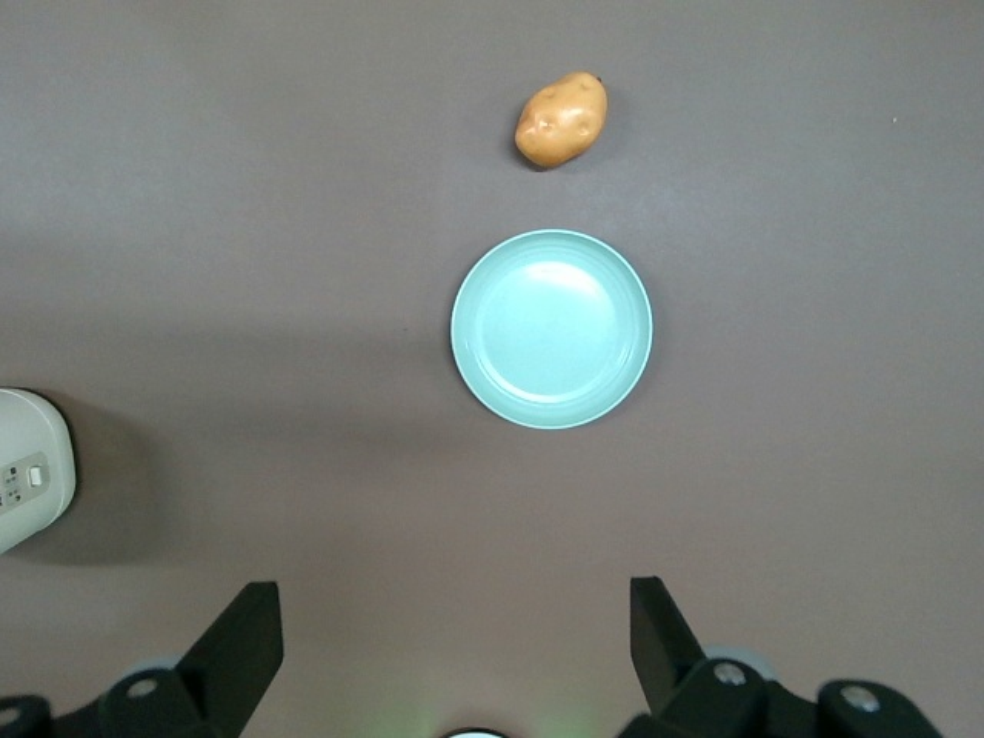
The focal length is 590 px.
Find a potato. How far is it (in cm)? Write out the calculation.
Location: (560, 120)
Edge pixels: (517, 146), (607, 96)
Size in the image = sqrt((607 - 517)^2 + (146 - 96)^2) = 103 px
True size: about 9.0 cm
Depth = focal length * true size / size in the image = 590 * 9.0 / 103 = 51.6 cm
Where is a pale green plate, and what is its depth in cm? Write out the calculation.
Location: (551, 328)
Edge pixels: (449, 329), (652, 329)
Size in the image = 652 - 449 = 203 px
True size: about 19.9 cm
Depth = focal length * true size / size in the image = 590 * 19.9 / 203 = 57.8 cm
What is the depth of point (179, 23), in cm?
56.1
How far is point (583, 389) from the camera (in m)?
0.604
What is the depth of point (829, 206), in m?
0.576
